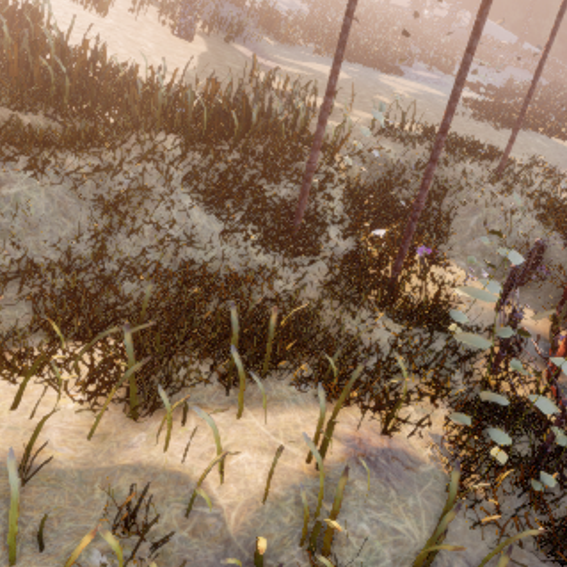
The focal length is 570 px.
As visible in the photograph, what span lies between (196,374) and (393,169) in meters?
9.67

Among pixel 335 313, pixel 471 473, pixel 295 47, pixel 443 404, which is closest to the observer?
pixel 471 473

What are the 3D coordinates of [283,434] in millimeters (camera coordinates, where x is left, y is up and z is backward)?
(-39, -1703, -6777)

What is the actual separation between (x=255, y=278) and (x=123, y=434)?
3736 mm

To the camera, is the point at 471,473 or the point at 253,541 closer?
the point at 253,541

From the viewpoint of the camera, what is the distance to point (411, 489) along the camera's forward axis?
6.50 metres

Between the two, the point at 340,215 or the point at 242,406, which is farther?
the point at 340,215

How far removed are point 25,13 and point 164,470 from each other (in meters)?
14.0

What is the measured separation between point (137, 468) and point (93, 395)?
1.13m

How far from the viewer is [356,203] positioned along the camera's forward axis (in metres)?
12.6

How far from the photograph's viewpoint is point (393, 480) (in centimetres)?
651

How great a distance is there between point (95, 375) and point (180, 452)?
68.8 inches

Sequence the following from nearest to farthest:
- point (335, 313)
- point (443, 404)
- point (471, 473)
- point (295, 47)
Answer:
1. point (471, 473)
2. point (443, 404)
3. point (335, 313)
4. point (295, 47)

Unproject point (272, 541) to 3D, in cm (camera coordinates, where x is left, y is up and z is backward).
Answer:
(6, -240, -568)

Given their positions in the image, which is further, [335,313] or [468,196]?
[468,196]

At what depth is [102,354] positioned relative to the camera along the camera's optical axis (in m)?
7.27

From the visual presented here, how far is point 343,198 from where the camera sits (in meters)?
12.3

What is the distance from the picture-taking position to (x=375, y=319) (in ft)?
30.1

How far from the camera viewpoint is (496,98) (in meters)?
31.7

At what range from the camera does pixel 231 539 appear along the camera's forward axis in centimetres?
568

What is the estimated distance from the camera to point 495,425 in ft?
25.3

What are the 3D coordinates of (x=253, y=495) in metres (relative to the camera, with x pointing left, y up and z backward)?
(0.27, -2.11, -6.09)

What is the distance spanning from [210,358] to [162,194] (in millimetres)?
3457
